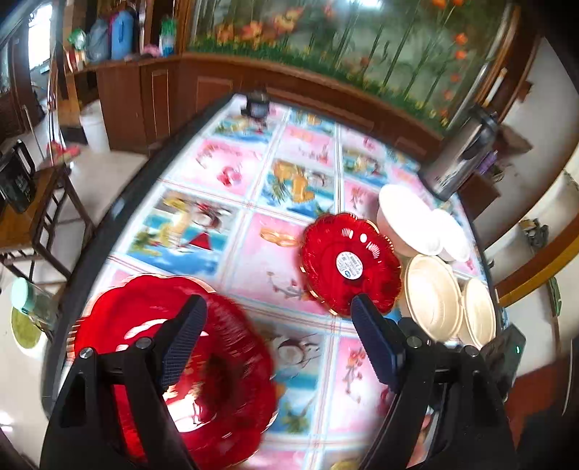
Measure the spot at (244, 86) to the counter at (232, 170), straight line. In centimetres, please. About 102.3 centimetres
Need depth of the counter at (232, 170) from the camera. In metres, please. About 0.368 metres
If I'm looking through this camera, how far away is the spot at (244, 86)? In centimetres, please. About 105.7 centimetres
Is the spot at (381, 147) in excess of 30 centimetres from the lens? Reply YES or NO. YES
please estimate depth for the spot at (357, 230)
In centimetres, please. About 32.7 centimetres
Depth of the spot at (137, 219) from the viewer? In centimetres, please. About 27.3 centimetres
